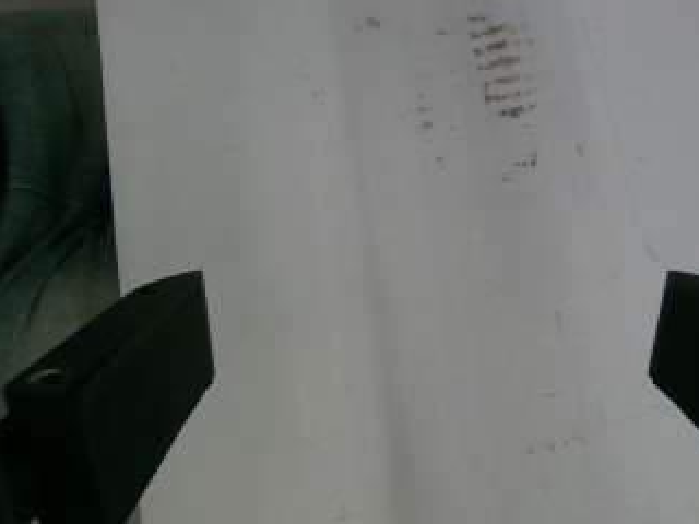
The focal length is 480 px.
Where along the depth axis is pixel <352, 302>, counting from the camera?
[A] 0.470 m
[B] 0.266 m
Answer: B
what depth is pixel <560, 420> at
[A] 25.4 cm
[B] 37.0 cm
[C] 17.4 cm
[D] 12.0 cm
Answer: A
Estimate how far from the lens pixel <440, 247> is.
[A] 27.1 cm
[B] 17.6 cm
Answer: A
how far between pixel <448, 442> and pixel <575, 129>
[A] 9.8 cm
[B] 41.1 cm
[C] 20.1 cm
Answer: C
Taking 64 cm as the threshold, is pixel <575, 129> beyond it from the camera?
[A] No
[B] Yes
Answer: A
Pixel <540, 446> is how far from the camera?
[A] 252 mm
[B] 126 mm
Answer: A
